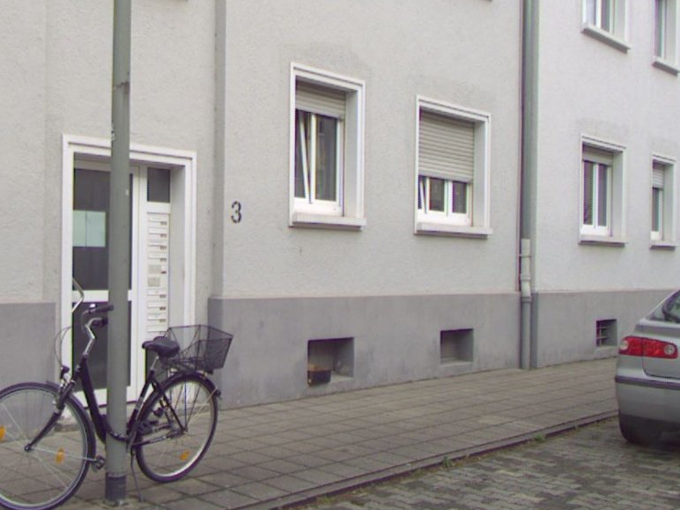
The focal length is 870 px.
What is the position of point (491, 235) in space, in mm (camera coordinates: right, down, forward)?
(1923, -251, 12482)

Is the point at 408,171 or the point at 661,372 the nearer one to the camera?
the point at 661,372

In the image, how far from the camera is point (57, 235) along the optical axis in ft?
22.4

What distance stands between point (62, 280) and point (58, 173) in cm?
84

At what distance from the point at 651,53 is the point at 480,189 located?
582cm

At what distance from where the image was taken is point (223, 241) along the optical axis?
829cm

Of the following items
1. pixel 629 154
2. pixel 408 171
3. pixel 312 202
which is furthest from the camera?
pixel 629 154

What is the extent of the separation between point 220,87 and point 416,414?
11.4ft

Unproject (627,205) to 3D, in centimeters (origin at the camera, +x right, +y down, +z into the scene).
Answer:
(450, -76, 1580)

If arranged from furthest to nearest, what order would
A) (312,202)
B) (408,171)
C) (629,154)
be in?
(629,154)
(408,171)
(312,202)

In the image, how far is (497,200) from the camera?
12609mm

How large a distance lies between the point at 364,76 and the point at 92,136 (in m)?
3.87

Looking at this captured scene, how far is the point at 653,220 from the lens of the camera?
16.6 m

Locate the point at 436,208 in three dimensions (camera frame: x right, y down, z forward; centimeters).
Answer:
(116, -57, 1178)

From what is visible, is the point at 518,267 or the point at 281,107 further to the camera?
the point at 518,267

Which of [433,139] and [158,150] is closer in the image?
[158,150]

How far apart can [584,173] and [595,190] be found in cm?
156

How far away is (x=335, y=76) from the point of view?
31.7 ft

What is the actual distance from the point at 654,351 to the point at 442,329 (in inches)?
149

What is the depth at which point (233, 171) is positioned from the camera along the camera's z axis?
835cm

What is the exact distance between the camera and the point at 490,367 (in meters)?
12.3

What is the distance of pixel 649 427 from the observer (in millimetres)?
8241

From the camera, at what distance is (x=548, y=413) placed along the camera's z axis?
919 centimetres
